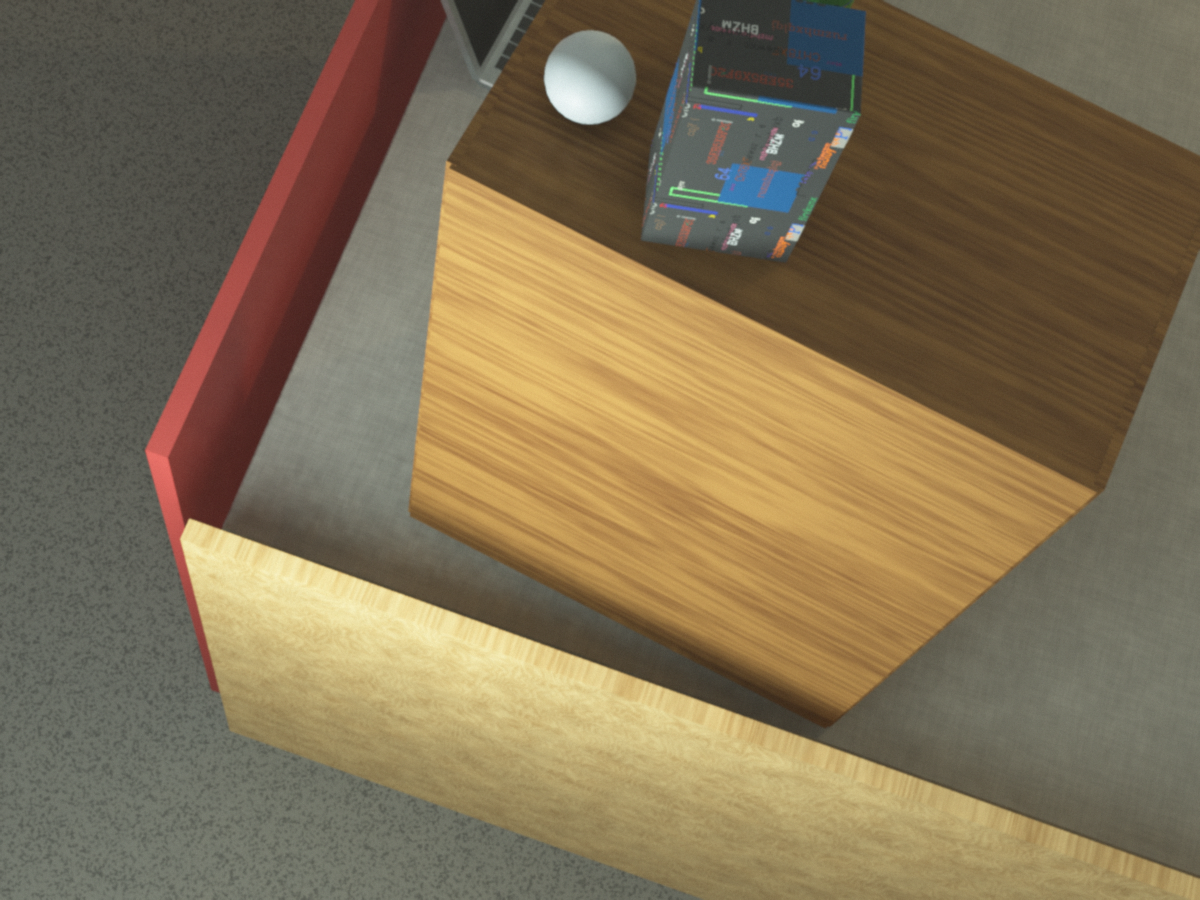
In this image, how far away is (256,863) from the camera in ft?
7.337

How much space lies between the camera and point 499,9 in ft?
6.202

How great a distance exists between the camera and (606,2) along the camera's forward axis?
117.1cm

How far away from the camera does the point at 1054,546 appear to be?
1.798 metres

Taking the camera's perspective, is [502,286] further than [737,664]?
No

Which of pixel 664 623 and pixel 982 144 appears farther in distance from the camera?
pixel 664 623

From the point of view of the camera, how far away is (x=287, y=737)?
87.07 inches

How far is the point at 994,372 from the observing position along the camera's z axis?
1110 mm

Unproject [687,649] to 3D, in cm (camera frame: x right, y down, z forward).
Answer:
(8.2, 18.7, 168.3)

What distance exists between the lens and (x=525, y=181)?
1.114m

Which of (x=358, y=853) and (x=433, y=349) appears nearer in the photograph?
(x=433, y=349)

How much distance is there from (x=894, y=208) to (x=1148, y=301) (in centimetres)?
17.2

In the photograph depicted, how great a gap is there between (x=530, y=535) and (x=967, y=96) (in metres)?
0.610

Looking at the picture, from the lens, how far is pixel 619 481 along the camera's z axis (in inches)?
55.58

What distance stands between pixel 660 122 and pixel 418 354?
2.394ft

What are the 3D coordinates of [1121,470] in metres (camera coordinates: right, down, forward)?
(0.535, 0.021, 1.839)

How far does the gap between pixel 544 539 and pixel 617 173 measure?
1.786 ft
